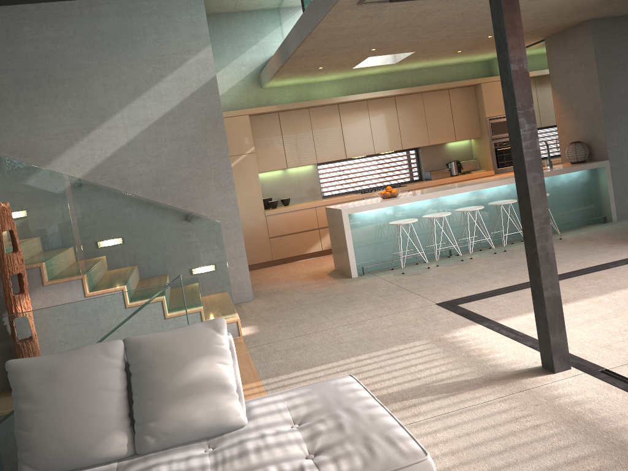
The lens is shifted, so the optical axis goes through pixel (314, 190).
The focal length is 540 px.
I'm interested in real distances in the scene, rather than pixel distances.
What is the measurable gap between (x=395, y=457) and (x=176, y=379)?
3.28 feet

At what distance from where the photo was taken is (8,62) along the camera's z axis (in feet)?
19.6

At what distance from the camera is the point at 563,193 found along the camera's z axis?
25.9 feet

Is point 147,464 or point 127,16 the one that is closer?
point 147,464

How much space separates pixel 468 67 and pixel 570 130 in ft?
8.16

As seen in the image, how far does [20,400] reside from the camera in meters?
2.27

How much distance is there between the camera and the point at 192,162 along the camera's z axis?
6.47 meters

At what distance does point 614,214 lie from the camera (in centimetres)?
791

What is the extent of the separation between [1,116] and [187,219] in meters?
2.62

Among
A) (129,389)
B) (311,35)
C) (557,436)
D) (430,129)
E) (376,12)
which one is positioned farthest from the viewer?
(430,129)

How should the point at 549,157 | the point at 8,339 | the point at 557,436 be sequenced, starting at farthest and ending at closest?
the point at 549,157, the point at 8,339, the point at 557,436

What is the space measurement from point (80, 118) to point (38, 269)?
2072 mm

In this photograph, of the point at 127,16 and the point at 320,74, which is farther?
the point at 320,74

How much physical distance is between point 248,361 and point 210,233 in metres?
1.33

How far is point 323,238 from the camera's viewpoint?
29.5ft

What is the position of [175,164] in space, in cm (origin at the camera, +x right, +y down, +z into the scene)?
(-164, -31, 642)

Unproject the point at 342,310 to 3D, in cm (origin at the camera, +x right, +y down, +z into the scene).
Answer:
(29, 123, 555)

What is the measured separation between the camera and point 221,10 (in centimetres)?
901

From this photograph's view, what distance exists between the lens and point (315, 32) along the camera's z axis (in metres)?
5.96

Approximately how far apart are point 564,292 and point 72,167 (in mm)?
5320

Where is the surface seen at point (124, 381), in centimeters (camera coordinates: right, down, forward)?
(-84, 85, 241)

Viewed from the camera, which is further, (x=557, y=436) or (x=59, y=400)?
(x=557, y=436)

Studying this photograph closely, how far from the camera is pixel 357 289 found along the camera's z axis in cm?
631
